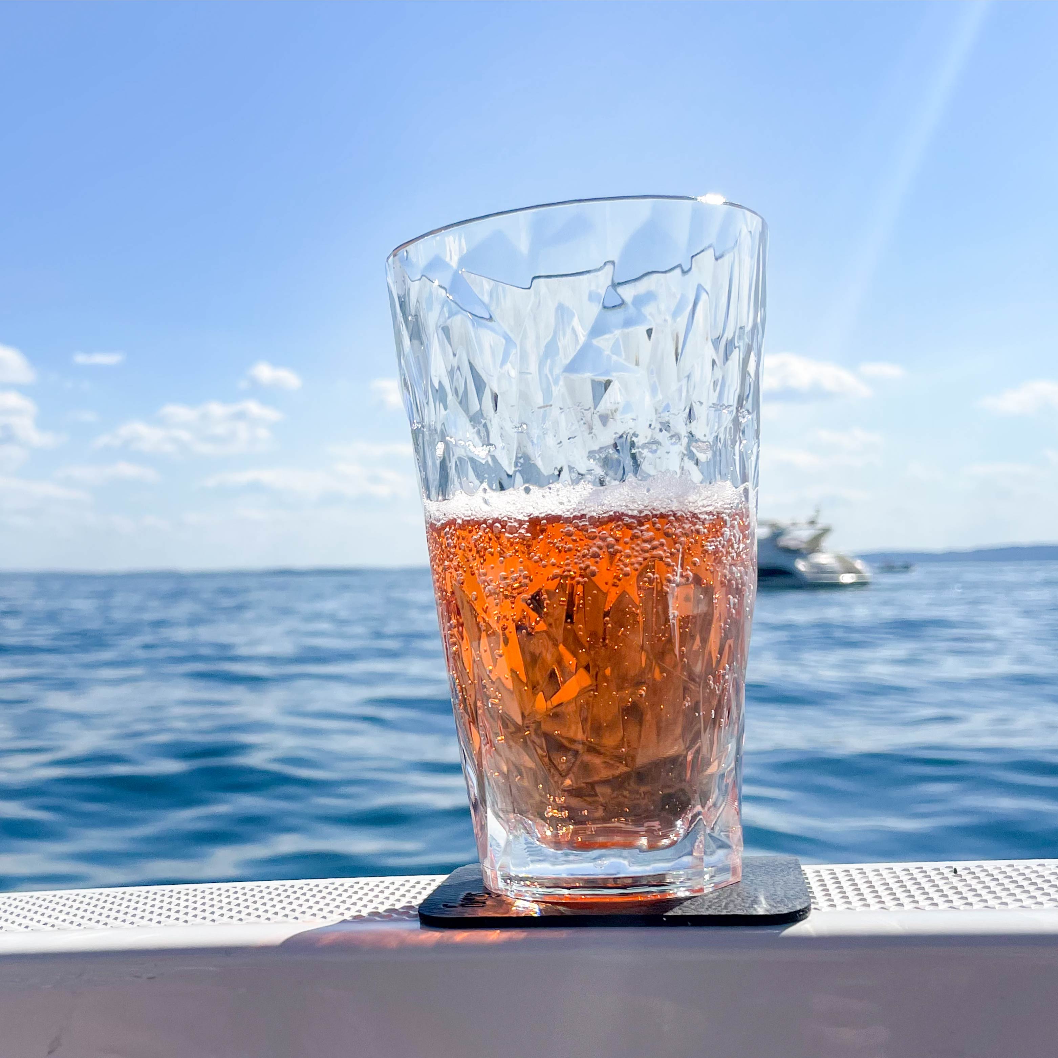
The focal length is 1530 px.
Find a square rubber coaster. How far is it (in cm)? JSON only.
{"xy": [720, 907], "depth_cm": 33.1}
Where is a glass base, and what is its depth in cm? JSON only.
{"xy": [612, 871], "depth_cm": 33.4}
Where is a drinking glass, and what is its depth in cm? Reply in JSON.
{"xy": [594, 528], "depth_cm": 33.4}
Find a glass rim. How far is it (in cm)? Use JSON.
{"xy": [551, 205], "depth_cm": 33.5}
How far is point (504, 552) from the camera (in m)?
0.34
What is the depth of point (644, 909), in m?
0.33
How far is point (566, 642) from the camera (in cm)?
33.3
